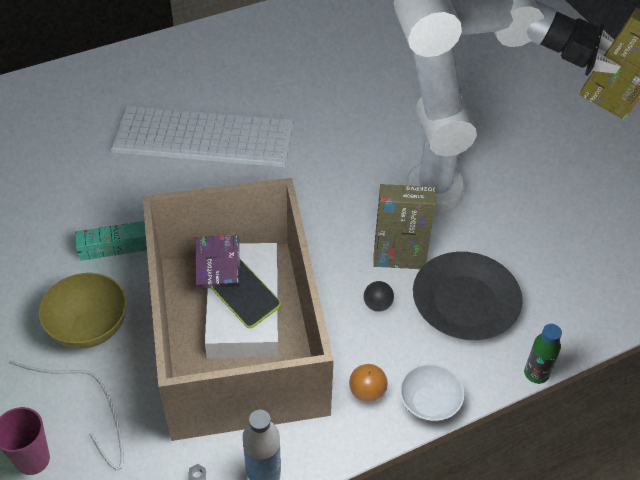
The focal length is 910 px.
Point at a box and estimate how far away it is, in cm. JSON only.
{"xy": [403, 226], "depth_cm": 159.6}
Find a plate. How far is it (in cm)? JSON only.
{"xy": [467, 295], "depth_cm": 164.6}
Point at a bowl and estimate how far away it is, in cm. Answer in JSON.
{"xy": [431, 392], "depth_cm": 151.8}
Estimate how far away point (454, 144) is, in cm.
164.2
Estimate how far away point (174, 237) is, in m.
1.644
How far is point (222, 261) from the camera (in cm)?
155.7
